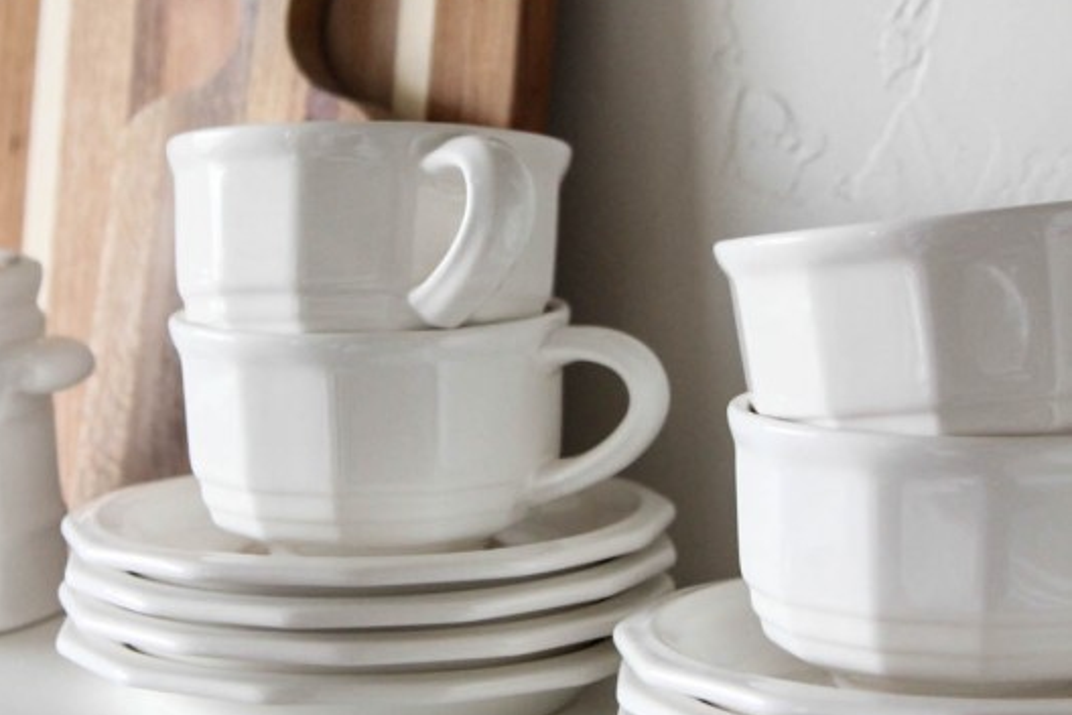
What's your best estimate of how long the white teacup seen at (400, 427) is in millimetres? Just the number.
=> 121
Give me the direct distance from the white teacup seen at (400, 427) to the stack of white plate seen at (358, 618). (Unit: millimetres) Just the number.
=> 50
